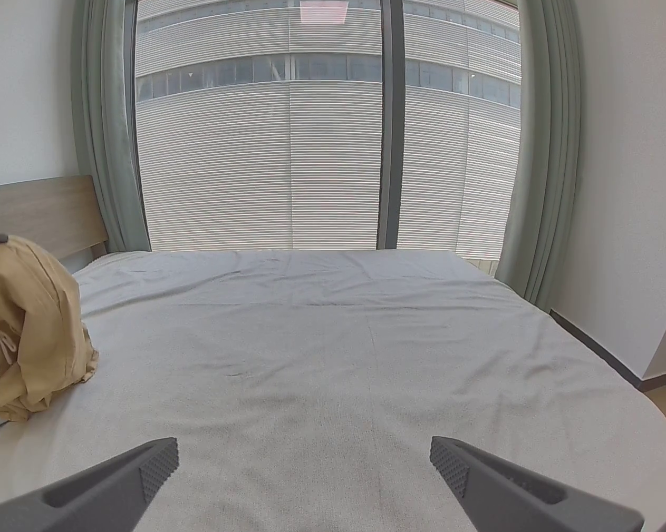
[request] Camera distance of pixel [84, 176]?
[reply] 110.1 centimetres.
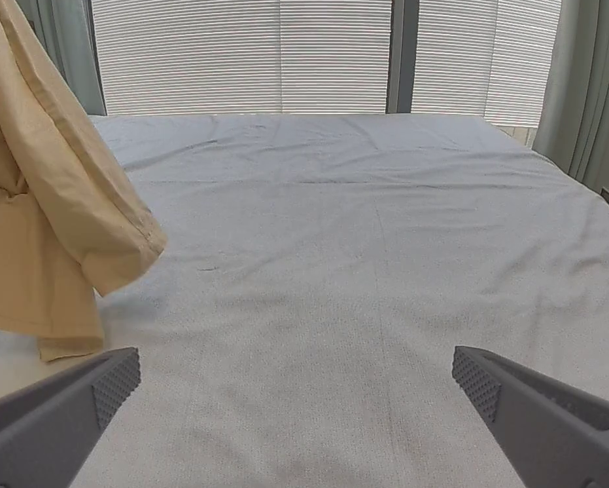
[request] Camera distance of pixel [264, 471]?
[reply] 28.1 centimetres.
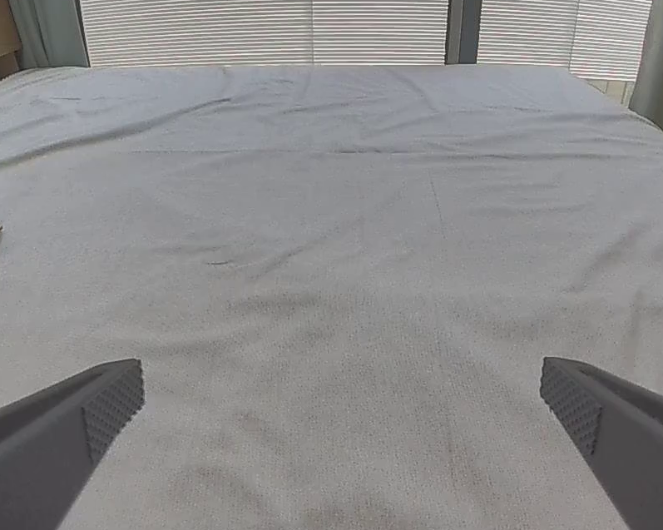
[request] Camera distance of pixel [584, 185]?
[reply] 64.0 centimetres.
